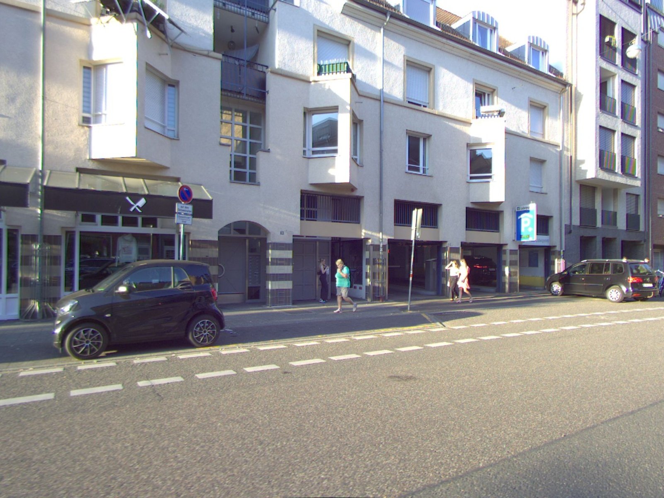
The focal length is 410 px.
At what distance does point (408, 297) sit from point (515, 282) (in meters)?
7.21

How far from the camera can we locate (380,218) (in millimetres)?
15560

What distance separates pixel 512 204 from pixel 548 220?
3.30 meters

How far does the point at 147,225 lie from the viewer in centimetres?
1169

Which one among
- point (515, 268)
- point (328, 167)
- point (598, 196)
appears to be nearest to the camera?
point (328, 167)

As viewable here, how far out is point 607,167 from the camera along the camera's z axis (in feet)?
74.6

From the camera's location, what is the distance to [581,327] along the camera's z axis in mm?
9252

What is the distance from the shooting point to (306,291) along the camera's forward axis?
15617mm

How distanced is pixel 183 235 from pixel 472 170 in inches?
608

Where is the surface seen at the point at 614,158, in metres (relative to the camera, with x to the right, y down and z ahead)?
(15.73, -4.85, 22.73)

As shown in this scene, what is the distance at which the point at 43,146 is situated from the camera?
10267 millimetres

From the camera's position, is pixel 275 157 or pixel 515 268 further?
pixel 515 268

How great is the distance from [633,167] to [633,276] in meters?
11.6

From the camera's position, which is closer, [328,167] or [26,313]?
[26,313]

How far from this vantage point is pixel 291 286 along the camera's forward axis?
50.2ft

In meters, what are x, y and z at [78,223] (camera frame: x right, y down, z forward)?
(-6.69, -0.66, 10.81)

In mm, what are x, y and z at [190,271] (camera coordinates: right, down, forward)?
(-2653, 406, 7669)

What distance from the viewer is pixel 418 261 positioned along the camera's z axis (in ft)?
102

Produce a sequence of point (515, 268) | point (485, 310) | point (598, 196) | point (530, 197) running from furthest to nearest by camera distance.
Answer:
point (598, 196) > point (515, 268) > point (530, 197) > point (485, 310)

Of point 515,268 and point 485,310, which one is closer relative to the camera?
point 485,310

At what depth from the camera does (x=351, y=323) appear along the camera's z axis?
9997 mm

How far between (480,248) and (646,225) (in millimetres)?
11191

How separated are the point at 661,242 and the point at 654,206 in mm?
3105
